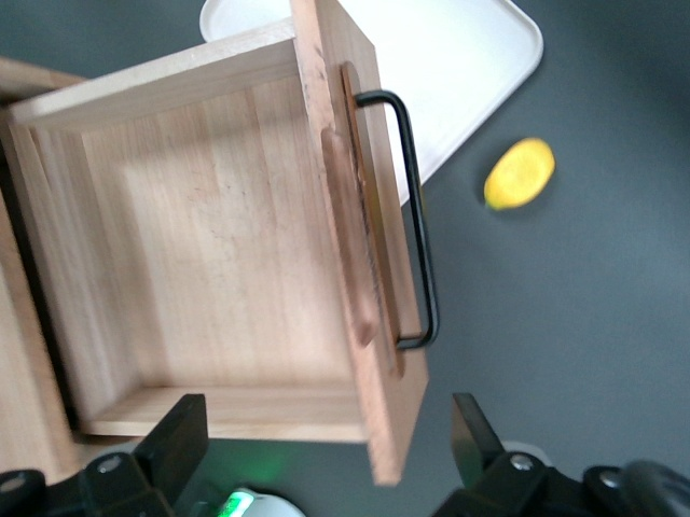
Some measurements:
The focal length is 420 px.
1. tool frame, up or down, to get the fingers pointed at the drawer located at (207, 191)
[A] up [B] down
A
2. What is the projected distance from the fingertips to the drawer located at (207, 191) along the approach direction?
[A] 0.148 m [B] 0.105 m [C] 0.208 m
C
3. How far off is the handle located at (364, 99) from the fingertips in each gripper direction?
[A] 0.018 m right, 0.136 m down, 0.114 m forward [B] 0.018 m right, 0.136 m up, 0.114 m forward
B
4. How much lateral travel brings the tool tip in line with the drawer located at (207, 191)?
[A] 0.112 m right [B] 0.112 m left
B
